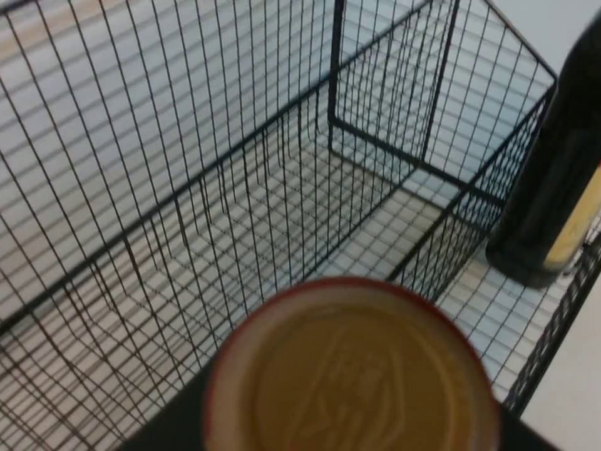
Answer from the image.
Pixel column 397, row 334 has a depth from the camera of 3in.
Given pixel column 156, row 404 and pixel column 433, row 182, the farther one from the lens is pixel column 433, row 182.
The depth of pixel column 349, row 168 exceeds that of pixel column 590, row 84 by 11in.
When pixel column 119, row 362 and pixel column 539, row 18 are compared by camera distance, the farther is pixel column 539, row 18.
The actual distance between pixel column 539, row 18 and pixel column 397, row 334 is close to 31in.
